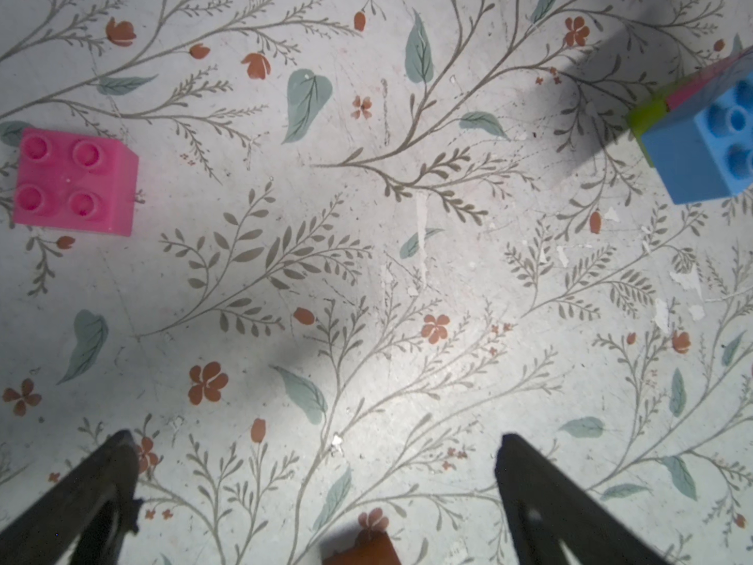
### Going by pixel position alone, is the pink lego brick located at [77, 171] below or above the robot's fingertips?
above

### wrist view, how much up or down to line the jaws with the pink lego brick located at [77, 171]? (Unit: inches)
2.3 up

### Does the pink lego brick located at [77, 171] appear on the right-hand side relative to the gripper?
nope

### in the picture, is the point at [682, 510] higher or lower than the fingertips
lower

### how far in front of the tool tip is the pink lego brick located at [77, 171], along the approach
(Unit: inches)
2.4

